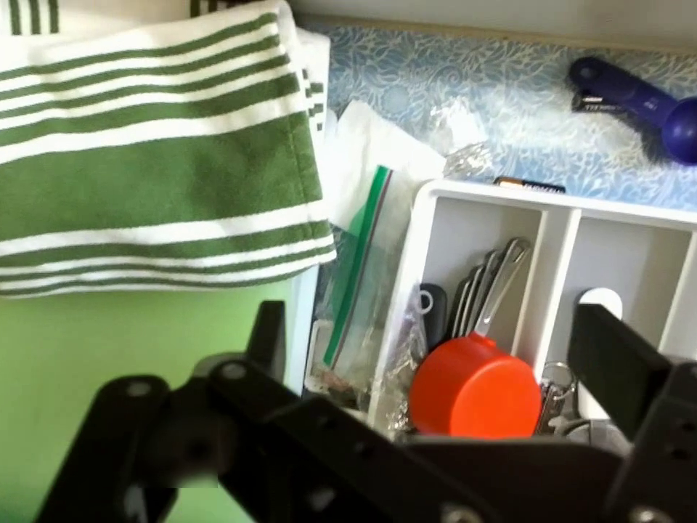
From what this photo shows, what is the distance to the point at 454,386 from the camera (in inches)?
14.79

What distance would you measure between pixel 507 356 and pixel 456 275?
7.8 cm

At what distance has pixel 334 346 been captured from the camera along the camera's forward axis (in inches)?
17.36

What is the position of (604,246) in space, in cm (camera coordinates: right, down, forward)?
(19.3, -1.1, 41.3)

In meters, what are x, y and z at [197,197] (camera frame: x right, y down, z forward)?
(-0.098, -0.041, 0.341)

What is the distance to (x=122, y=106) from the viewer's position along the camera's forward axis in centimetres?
34.3

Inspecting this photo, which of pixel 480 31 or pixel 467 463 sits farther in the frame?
pixel 480 31

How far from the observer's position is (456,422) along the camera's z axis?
0.371 meters

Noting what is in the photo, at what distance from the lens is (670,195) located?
40.2 cm

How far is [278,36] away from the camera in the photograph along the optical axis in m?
0.319

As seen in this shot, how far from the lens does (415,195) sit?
1.274 ft

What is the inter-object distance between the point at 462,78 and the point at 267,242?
195 millimetres

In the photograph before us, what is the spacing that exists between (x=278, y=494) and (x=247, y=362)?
31 mm

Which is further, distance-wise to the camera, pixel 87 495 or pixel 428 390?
pixel 428 390

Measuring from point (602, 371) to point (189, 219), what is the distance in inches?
10.39

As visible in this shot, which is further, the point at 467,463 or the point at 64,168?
the point at 64,168

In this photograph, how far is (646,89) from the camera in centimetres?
37.4

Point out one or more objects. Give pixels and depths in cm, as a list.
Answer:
- green-and-white striped cloth [132, 182]: 34.1 cm
- divided tray [557, 269]: 40.1 cm
- blue scoop [692, 131]: 37.9 cm
- red measuring cup [477, 393]: 37.4 cm
